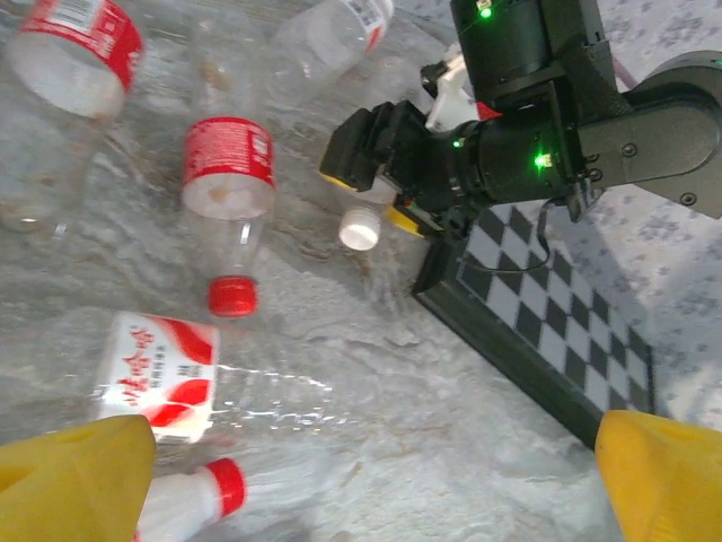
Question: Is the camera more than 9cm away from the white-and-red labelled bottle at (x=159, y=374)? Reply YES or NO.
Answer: YES

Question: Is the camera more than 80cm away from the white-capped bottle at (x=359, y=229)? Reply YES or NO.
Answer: NO

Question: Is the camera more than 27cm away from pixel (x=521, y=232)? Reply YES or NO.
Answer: YES

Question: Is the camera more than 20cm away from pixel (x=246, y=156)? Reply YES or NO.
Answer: YES

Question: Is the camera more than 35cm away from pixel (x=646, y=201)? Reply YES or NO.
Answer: YES

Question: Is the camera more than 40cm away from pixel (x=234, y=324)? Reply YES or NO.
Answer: NO

